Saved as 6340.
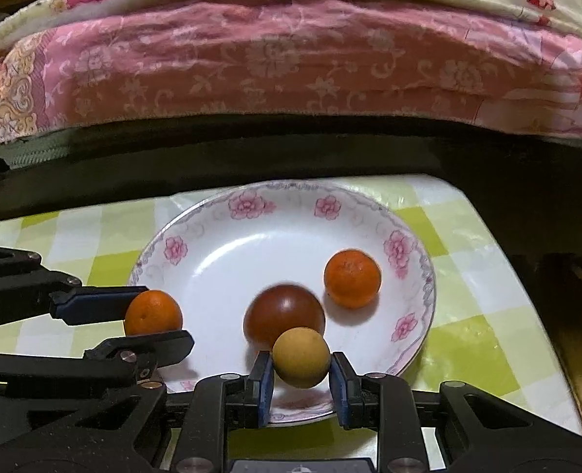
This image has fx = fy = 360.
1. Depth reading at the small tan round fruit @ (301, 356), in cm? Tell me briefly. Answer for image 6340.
Roughly 13.3 centimetres from the viewpoint.
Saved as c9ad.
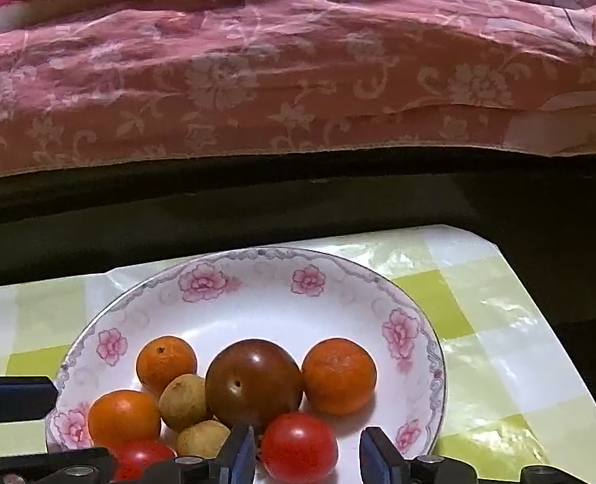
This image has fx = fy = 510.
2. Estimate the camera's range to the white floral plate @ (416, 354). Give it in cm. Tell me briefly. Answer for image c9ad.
About 21.8 centimetres from the camera.
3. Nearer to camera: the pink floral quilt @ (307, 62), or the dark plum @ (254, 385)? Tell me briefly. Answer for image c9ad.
It looks like the dark plum is nearer.
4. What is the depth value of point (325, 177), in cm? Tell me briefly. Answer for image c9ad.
The camera is 32.1 centimetres from point (325, 177).
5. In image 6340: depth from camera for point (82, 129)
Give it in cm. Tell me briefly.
I'd estimate 30.4 centimetres.
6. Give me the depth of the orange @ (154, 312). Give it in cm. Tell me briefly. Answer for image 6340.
The camera is 16.2 centimetres from the orange @ (154, 312).
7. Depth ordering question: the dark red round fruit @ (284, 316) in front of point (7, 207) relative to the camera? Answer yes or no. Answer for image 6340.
yes
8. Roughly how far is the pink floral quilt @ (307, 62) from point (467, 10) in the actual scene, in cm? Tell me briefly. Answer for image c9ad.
Straight line: 11.3 centimetres.
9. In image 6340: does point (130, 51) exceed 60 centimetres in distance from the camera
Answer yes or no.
no
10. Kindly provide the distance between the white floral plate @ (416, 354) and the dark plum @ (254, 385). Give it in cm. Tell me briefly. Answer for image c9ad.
Approximately 7.5 centimetres.
